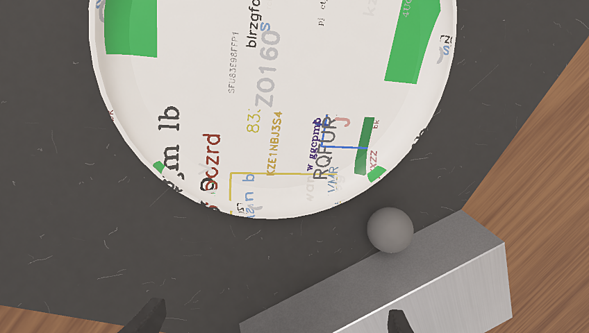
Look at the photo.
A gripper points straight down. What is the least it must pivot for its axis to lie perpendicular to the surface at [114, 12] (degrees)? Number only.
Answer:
30
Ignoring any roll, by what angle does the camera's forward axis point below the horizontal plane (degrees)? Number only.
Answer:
61
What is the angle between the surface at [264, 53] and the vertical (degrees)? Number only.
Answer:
90
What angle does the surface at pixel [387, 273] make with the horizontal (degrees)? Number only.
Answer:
90
